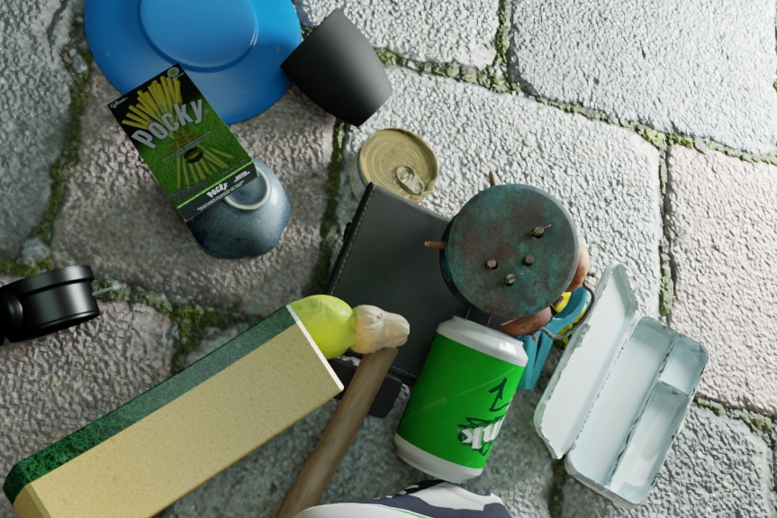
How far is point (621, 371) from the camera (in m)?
0.811
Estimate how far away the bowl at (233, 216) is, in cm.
80.0
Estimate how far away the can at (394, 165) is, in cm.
85.9
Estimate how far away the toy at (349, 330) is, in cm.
73.0
